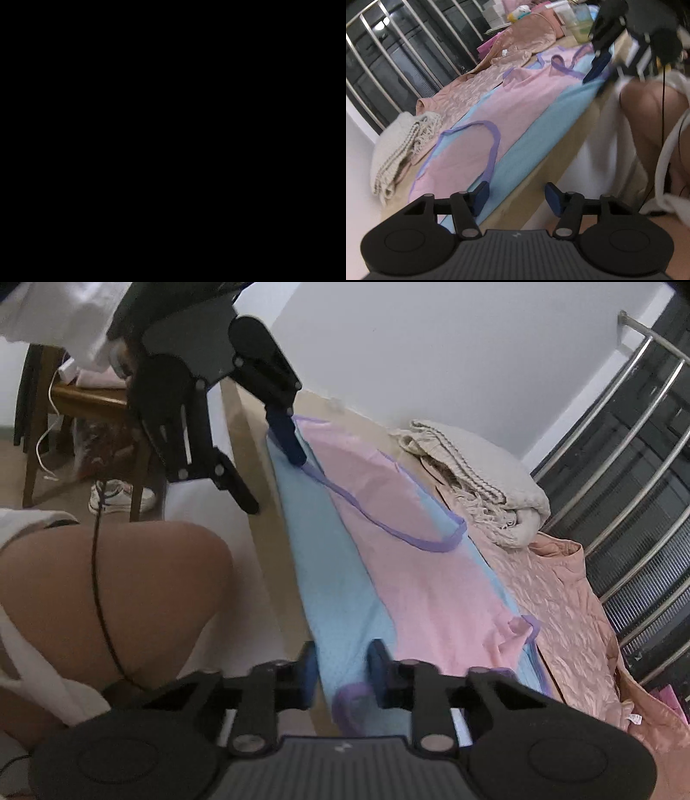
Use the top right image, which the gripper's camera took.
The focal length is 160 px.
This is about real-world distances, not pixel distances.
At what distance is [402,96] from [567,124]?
0.888m

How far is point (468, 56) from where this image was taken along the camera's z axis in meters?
0.844

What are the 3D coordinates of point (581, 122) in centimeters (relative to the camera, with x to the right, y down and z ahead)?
(7.4, -2.8, 17.6)

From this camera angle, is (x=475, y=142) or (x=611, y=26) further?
(x=475, y=142)

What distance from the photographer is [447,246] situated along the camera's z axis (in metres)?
0.047

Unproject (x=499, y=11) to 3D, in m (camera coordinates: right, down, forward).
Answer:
(-0.103, -0.763, 0.666)

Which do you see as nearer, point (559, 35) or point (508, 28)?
point (559, 35)

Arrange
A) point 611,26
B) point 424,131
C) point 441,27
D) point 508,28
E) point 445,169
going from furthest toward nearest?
point 441,27 → point 508,28 → point 424,131 → point 445,169 → point 611,26

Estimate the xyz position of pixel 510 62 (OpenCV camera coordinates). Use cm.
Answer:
(-2.8, -31.6, 54.4)

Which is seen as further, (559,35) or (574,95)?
(559,35)

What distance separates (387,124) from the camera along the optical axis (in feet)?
2.234

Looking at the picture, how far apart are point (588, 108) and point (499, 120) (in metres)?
0.139

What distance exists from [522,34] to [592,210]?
2.350 feet

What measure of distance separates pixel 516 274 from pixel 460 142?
0.893 ft

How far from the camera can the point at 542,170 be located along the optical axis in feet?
0.513

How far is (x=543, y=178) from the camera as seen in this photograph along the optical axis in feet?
0.515

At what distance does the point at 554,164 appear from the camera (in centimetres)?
16.3

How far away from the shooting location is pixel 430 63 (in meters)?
0.738

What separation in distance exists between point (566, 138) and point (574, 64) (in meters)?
0.189

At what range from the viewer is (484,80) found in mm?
555

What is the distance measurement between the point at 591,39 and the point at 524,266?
0.771 feet

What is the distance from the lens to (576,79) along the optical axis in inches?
8.92

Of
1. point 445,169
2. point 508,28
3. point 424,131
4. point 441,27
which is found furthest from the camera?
point 441,27
